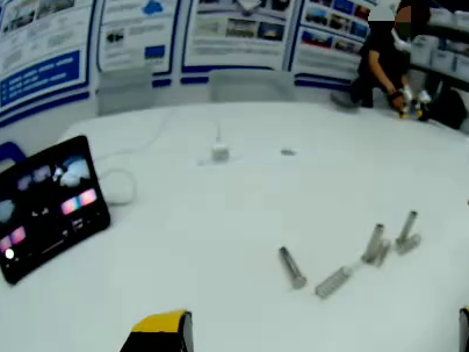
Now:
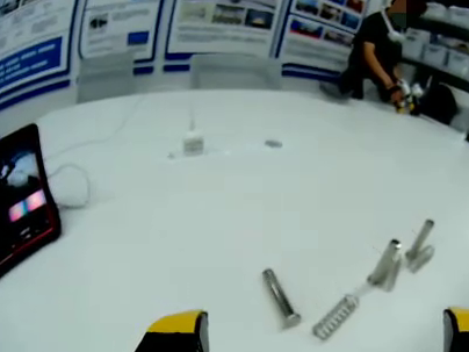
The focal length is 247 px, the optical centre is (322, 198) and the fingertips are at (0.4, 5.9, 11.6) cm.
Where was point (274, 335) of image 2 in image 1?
[285, 294]
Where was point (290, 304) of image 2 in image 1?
[299, 271]
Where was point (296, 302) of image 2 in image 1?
[303, 271]
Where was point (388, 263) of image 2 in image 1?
[377, 245]
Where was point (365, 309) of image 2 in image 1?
[357, 278]
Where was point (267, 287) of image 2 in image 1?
[282, 259]
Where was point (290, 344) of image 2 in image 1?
[297, 301]
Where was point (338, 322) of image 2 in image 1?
[335, 286]
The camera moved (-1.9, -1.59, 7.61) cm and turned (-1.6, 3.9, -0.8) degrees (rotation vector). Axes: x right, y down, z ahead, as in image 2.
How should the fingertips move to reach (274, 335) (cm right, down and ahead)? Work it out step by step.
In image 1: (285, 294)
Lens distortion: too large to triangulate
Estimated depth: about 17.5 cm
Right of the camera: about -3.9 cm
Down from the camera: about 11.0 cm
From the fingertips = (right, down, depth) - fingertips = (-3.9, 11.0, 17.5) - (0.4, 5.9, 11.6) = (-4.3, 5.1, 5.9) cm
Is that point where the fingertips would close? no
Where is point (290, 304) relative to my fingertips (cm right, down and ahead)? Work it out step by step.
In image 1: (299, 271)
Lens distortion: too large to triangulate
Estimated depth: about 19.2 cm
Right of the camera: about -2.6 cm
Down from the camera: about 8.9 cm
From the fingertips = (right, down, depth) - fingertips = (-2.6, 8.9, 19.2) - (0.4, 5.9, 11.6) = (-3.0, 3.0, 7.6) cm
Is that point where the fingertips would close? no
